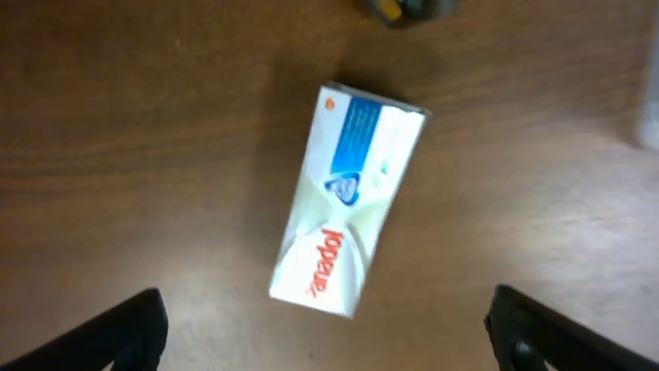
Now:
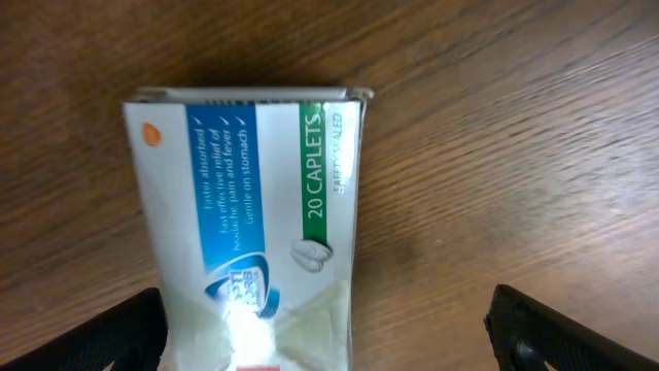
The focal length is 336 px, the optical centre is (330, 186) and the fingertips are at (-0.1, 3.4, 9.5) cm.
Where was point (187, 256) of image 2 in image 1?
[323, 163]
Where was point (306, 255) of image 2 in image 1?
[378, 180]
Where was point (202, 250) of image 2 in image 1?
[331, 163]
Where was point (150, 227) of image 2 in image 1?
[308, 146]
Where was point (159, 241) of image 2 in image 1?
[310, 153]
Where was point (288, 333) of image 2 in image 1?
[354, 217]
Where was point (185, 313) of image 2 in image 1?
[309, 192]
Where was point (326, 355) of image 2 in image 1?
[367, 235]
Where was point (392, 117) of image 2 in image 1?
[433, 127]
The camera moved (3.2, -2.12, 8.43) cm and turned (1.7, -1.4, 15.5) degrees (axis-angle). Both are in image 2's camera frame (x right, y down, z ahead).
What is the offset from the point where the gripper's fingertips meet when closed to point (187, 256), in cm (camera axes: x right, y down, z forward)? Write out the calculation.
In image 1: (323, 163)
Lens distortion: small
Corrected for the turn = (323, 163) rotated by (-1.7, 1.4, -15.5) degrees = (327, 174)
Parallax in x = 327 − 187 = 140 px
Pixels from centre = 327 − 330 = -3 px
Depth = (focal length × move right − pixels from centre × move ahead) ÷ parallax = (336 × 3.2 − (-3) × 8.43) ÷ 140 = (1075.2 − (-25.29)) ÷ 140 = 1100.49 ÷ 140 = 7.9 cm
Right of the camera = (x − centre x) × depth ÷ focal length = (187 − 330) × 7.9 ÷ 336 = -3.4 cm
Down from the camera = (y − centre y) × depth ÷ focal length = (256 − 186) × 7.9 ÷ 336 = 1.6 cm
From the fingertips = (right, down, depth) − fingertips = (-3.4, 1.6, 7.9) − (-0.1, 3.4, 9.5) = (-3.3, -1.8, -1.6) cm
Between the fingers? no
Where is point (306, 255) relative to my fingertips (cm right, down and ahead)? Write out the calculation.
In image 1: (378, 180)
Lens distortion: small
Corrected for the turn = (378, 180) rotated by (-1.7, 1.4, -15.5) degrees = (384, 176)
Parallax in y = 176 − 255 = -79 px
Pixels from centre = 176 − 186 = -10 px
Depth = (focal length × move down − pixels from centre × move ahead) ÷ parallax = (336 × (-2.12) − (-10) × 8.43) ÷ (-79) = (-712.32 − (-84.3)) ÷ (-79) = -628.02 ÷ (-79) = 7.9 cm
Right of the camera = (x − centre x) × depth ÷ focal length = (306 − 330) × 7.9 ÷ 336 = -0.6 cm
Down from the camera = (y − centre y) × depth ÷ focal length = (255 − 186) × 7.9 ÷ 336 = 1.6 cm
From the fingertips = (right, down, depth) − fingertips = (-0.6, 1.6, 7.9) − (-0.1, 3.4, 9.5) = (-0.5, -1.8, -1.6) cm
Between the fingers? no
